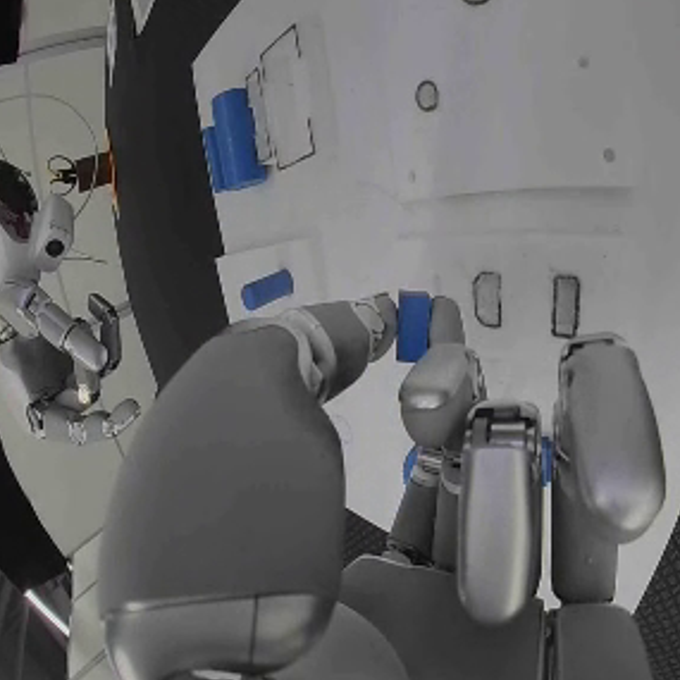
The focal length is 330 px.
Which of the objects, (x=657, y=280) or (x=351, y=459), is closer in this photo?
(x=657, y=280)

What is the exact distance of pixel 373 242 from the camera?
19.4cm

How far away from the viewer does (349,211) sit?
0.658ft

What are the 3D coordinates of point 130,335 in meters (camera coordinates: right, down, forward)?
(-1.016, -0.036, 1.403)

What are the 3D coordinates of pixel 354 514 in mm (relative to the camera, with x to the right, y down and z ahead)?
(12, 135, 297)

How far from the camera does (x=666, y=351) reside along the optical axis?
0.304 feet

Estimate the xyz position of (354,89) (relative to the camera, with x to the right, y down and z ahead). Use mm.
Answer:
(6, -118, 171)

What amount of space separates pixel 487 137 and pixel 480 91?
0.02m

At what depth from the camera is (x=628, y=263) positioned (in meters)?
0.10

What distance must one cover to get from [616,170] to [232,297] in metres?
0.31

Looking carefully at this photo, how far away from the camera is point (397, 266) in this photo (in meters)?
0.18

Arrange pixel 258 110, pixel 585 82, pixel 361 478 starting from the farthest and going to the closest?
pixel 361 478, pixel 258 110, pixel 585 82

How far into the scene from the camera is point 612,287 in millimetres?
105

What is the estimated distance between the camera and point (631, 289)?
0.10 meters

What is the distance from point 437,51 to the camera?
0.13 metres

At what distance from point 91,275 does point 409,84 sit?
60.00 inches

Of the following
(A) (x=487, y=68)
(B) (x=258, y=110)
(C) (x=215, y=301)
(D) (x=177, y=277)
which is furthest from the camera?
(D) (x=177, y=277)

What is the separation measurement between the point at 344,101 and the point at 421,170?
0.07 meters

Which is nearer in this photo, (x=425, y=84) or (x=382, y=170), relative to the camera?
(x=425, y=84)

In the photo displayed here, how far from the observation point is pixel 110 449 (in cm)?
148.4

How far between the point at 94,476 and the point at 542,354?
2.01 meters

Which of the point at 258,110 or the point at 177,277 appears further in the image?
the point at 177,277

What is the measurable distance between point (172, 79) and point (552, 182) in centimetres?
45.1
